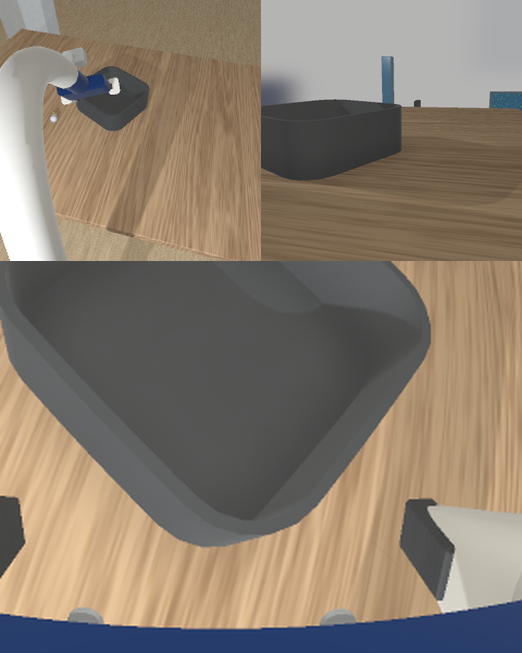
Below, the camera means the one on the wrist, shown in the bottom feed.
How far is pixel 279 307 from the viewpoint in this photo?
1.107 feet

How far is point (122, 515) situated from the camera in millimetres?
268

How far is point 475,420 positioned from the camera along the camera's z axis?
383 millimetres

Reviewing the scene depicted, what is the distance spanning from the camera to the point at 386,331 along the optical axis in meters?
0.326

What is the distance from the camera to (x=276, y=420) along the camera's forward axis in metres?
0.314

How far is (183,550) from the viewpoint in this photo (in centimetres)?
27.6
